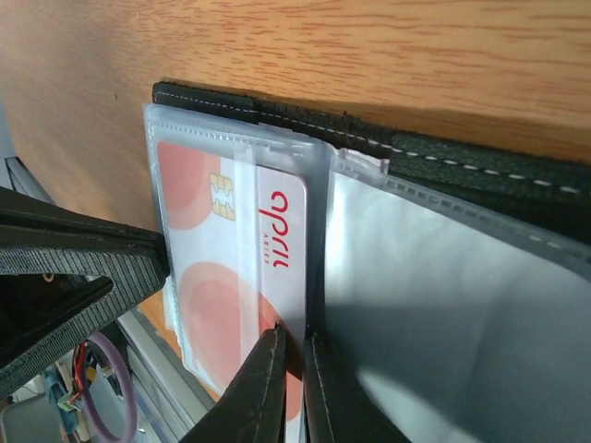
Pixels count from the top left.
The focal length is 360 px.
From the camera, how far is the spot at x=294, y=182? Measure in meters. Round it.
0.08m
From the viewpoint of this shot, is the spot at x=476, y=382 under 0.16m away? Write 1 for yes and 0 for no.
1
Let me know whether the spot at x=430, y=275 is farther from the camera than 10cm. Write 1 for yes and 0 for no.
0
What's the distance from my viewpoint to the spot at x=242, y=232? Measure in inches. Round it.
4in
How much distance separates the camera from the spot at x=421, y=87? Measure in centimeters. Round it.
6cm
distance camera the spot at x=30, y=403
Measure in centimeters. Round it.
81cm
